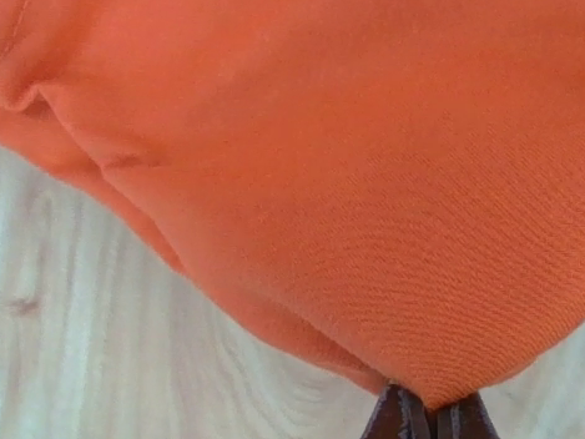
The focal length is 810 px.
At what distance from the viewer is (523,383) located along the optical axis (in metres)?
0.24

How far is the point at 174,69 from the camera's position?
219 millimetres

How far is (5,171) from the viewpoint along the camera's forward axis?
0.861ft

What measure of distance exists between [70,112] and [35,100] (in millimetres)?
17

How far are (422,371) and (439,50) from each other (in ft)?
0.26

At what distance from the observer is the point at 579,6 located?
16.9 centimetres

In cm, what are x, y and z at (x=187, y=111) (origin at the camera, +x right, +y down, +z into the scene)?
(-2.5, -2.6, 21.3)

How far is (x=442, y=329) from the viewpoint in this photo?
0.14m

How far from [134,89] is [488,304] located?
0.12m

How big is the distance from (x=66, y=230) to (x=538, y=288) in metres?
0.17

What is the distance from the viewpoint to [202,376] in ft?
0.86

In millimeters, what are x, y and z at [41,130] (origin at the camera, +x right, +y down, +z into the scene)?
(-67, -24, 242)

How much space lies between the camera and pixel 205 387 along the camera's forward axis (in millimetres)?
264

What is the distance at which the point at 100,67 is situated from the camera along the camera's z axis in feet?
0.75
